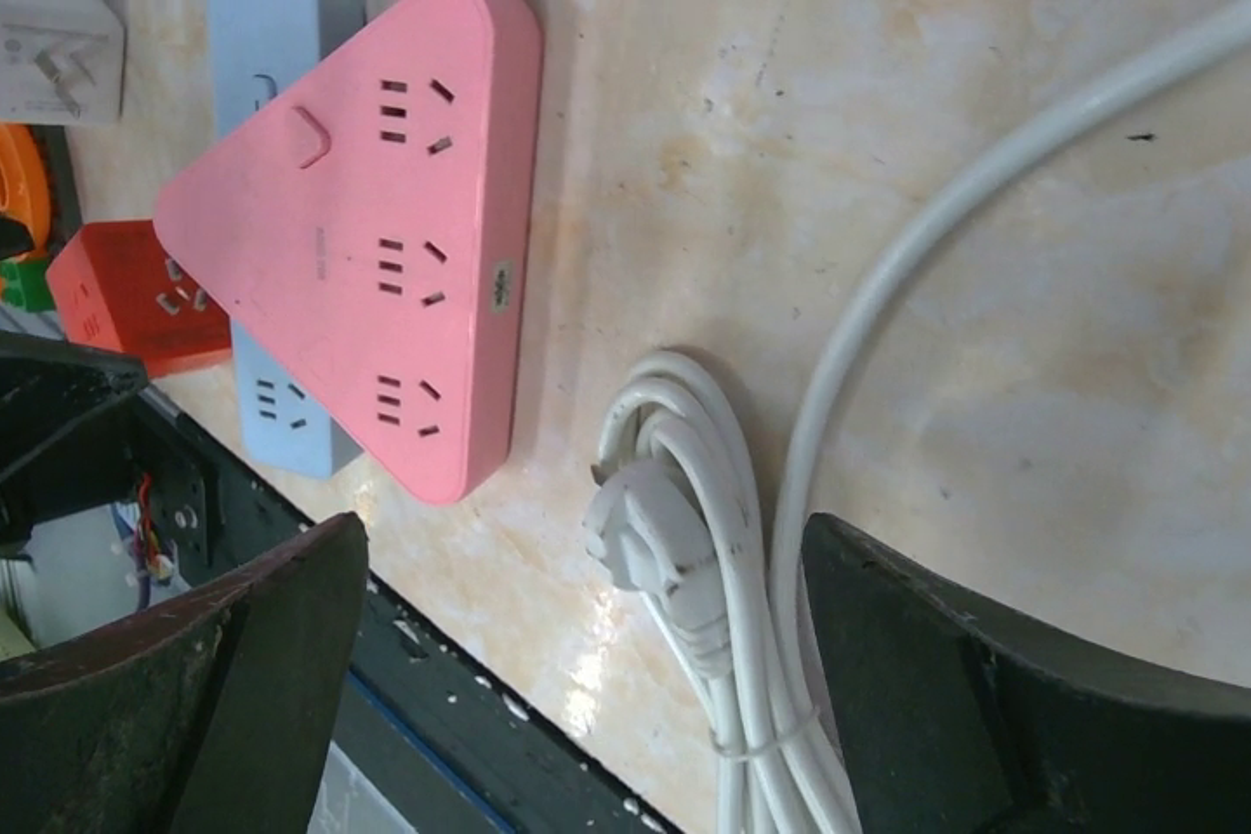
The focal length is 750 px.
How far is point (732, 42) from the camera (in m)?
0.176
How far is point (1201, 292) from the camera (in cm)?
13.5
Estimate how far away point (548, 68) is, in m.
0.210
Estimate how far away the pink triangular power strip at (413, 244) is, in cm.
23.4
